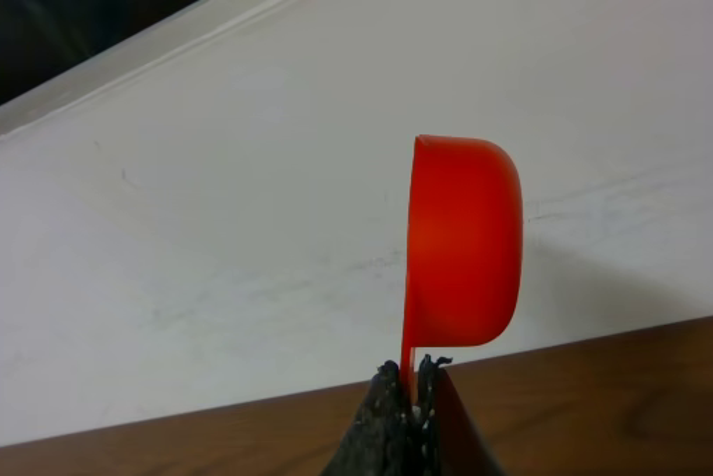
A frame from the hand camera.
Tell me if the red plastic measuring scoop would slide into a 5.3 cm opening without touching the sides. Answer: Yes
